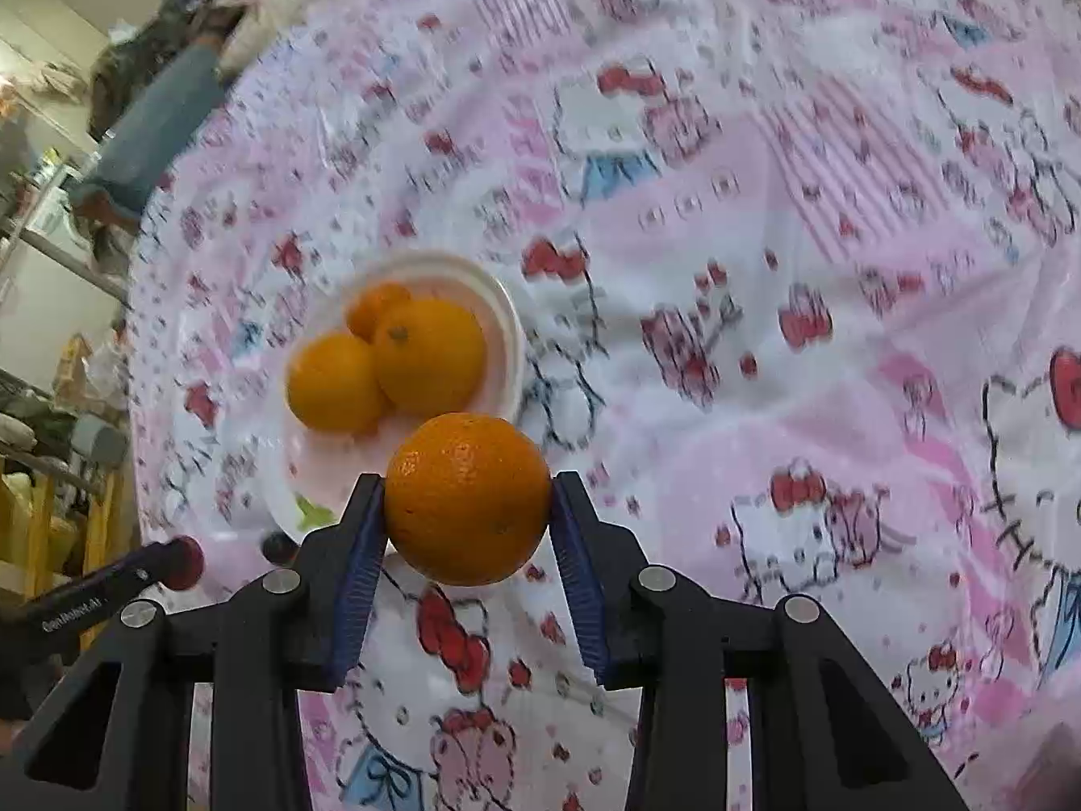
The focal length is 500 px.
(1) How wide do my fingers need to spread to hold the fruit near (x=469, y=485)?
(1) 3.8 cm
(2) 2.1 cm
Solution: 1
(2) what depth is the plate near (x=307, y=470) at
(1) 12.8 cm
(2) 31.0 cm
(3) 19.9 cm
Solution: 2
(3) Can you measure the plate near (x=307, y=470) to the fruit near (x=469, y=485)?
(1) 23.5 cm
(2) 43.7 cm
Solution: 1
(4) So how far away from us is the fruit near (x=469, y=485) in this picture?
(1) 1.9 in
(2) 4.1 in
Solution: 2
